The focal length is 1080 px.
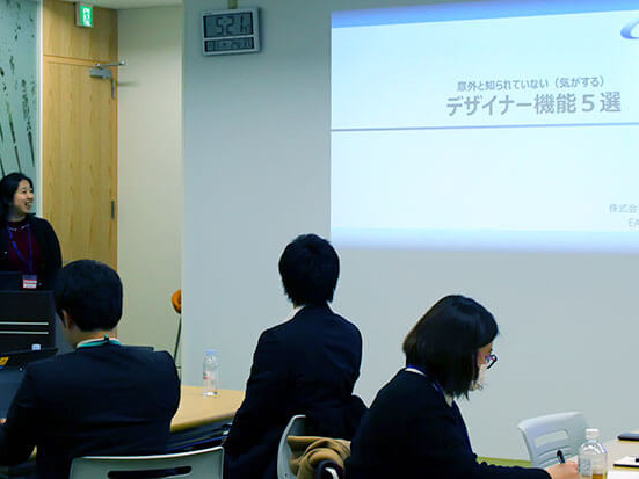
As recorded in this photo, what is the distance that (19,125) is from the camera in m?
8.75

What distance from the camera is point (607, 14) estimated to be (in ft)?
20.1

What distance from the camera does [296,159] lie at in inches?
267

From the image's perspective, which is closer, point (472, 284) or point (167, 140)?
point (472, 284)

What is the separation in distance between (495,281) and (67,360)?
370 centimetres

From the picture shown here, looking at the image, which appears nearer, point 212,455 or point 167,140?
point 212,455

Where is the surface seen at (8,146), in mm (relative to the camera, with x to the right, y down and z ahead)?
(-2513, -751, 8658)

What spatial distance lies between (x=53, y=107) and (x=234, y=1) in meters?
2.70

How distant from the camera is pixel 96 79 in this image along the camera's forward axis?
9.38 m

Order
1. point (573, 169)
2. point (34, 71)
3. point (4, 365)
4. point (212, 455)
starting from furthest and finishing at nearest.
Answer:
point (34, 71) > point (573, 169) > point (4, 365) > point (212, 455)

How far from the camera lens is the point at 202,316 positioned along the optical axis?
705cm

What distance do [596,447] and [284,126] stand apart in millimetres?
3981

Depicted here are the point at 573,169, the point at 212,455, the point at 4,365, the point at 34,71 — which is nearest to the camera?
the point at 212,455

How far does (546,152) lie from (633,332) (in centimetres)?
112

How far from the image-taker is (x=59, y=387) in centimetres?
306

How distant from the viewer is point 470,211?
6.38 metres

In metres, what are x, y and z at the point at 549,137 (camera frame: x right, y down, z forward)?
(1.30, -0.58, 6.22)

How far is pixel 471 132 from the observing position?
20.8 feet

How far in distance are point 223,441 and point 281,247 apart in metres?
2.87

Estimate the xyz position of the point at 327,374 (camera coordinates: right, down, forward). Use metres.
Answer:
(0.03, 0.47, 3.76)

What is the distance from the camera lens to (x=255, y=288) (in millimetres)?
6926

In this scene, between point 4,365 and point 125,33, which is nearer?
point 4,365

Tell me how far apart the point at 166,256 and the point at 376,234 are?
3.34 meters
